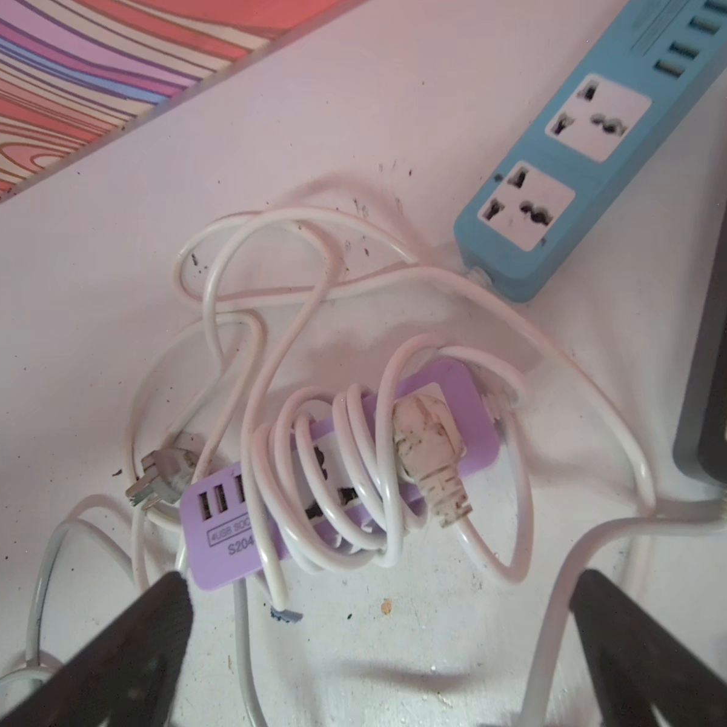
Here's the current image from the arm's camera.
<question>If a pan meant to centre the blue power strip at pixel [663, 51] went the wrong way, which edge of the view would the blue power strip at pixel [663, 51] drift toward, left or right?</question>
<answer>right</answer>
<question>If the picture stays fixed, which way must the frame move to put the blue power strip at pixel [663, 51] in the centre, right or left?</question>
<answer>right</answer>
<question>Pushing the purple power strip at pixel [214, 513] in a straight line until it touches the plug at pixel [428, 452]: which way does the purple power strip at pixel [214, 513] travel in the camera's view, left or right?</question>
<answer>right</answer>
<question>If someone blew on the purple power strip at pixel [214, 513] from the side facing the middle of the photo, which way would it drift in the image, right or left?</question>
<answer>left</answer>
